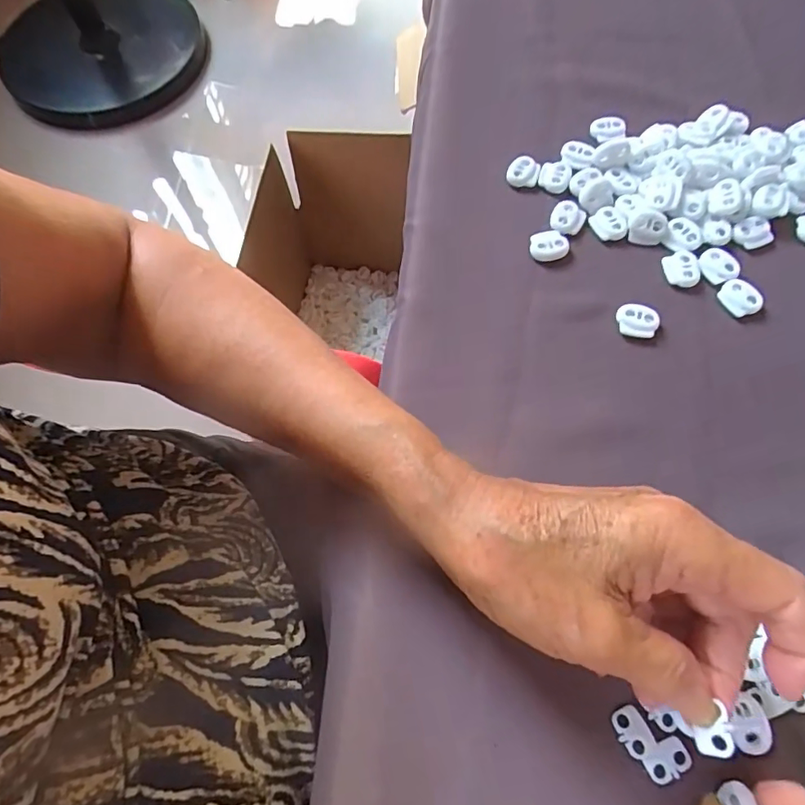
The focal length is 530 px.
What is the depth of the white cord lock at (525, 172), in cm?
33.6
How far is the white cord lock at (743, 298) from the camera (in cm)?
29.6
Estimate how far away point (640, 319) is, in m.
0.289
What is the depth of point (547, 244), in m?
0.310
